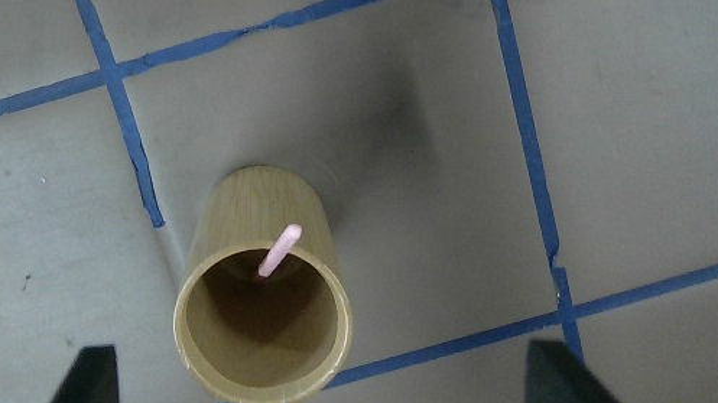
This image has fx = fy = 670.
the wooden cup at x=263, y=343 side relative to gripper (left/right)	Left.
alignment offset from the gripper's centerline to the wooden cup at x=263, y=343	2 centimeters left; 8 centimeters down.
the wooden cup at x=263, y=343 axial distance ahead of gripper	19 centimeters.
